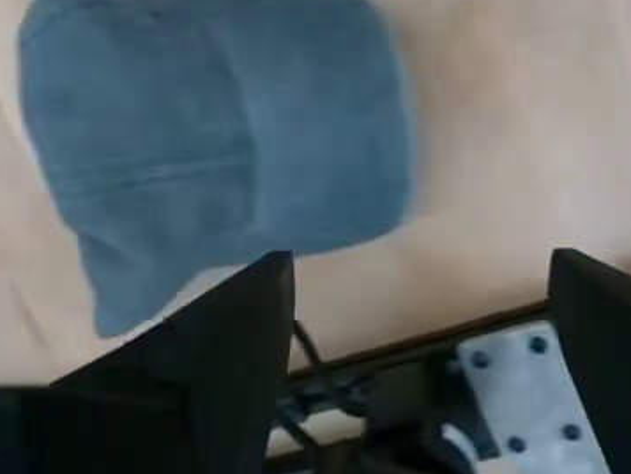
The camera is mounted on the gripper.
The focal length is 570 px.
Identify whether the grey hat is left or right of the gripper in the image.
Left.
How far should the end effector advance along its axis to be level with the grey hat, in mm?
166 mm.
